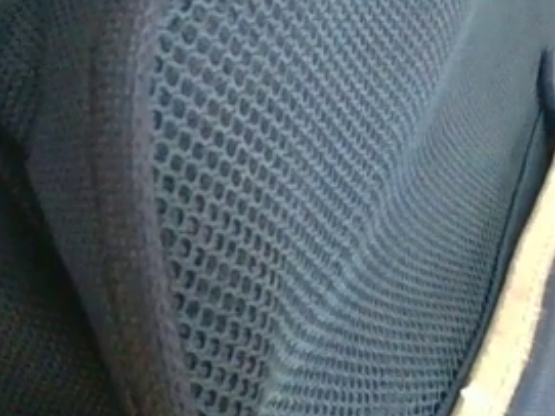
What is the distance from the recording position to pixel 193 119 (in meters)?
0.07

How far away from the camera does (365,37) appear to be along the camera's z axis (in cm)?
9.6

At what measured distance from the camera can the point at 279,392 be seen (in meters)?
0.09

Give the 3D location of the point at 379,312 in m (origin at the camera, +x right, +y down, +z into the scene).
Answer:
(0.013, 0.014, 0.110)

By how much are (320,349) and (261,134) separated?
0.098 ft

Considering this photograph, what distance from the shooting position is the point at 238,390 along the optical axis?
0.08 m

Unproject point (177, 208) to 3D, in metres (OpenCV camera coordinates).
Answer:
(-0.009, 0.000, 0.071)

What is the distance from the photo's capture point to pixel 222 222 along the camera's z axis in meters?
0.07

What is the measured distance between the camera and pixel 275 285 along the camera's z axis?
8.2 centimetres

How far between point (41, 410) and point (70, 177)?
30 millimetres

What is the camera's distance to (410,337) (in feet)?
0.39

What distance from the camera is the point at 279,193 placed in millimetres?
82

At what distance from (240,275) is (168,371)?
0.039 feet

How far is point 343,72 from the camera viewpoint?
9.2cm

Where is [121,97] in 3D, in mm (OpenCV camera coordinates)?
(-13, -9, 66)

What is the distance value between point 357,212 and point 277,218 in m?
0.02

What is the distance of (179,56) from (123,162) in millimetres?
11
